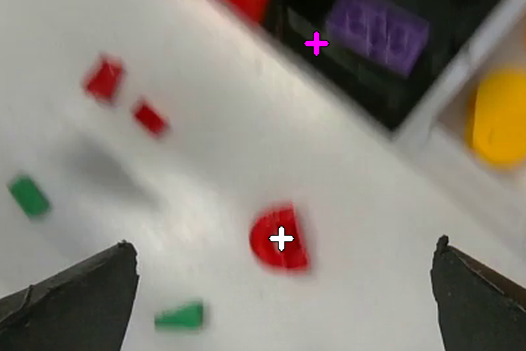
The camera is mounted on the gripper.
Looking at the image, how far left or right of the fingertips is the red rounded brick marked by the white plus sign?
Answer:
Left by 1 centimeter.
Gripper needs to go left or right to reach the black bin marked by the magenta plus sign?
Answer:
Right.
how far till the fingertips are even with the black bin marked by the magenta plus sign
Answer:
21 centimeters.
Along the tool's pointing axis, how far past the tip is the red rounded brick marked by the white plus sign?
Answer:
13 centimeters.
